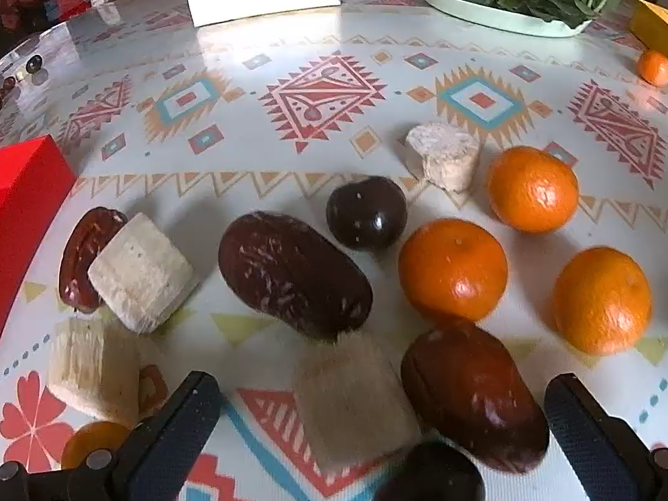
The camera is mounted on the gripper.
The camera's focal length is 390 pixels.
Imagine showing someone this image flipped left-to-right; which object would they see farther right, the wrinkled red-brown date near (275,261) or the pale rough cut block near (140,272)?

The pale rough cut block.

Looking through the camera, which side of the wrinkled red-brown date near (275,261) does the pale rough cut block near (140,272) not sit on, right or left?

Right.

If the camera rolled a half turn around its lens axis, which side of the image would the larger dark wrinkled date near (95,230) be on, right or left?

Right.

